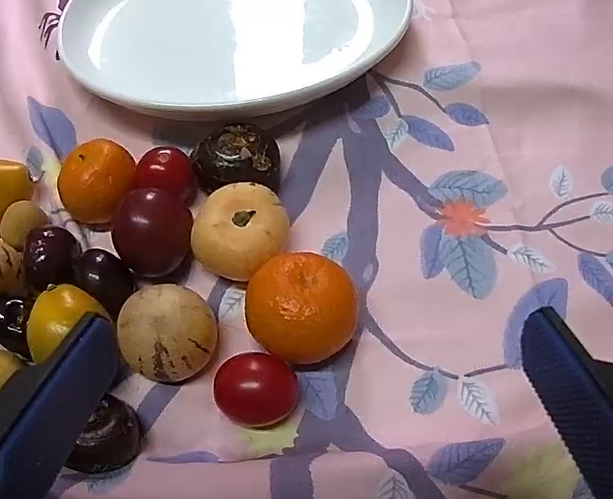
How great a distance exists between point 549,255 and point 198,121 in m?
0.212

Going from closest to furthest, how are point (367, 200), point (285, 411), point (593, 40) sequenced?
1. point (285, 411)
2. point (367, 200)
3. point (593, 40)

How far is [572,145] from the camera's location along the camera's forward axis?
0.261 meters

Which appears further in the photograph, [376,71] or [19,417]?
[376,71]

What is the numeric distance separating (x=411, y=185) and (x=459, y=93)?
8.0 cm

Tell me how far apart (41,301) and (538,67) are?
0.325 metres

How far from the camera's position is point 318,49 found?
0.307 m

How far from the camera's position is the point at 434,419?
191mm

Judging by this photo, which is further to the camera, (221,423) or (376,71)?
(376,71)

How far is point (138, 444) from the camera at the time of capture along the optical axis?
6.94 inches

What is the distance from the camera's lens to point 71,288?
18.3 centimetres

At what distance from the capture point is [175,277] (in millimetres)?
231

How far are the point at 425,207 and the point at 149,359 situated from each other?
15.4 centimetres

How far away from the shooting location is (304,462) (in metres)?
0.167

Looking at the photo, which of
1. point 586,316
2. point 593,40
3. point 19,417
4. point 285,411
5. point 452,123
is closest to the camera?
point 19,417

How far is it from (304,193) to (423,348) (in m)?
0.102

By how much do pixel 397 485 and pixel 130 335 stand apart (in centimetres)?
11.5

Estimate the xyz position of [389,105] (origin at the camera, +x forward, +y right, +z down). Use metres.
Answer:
(0.286, 0.051, -0.087)

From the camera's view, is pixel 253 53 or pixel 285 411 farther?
pixel 253 53

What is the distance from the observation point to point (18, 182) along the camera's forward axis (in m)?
0.232

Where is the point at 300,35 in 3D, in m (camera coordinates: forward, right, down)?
(0.315, -0.005, -0.148)

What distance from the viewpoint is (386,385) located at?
202mm

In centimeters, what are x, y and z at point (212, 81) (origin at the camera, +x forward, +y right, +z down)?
(29.2, -6.1, -10.5)
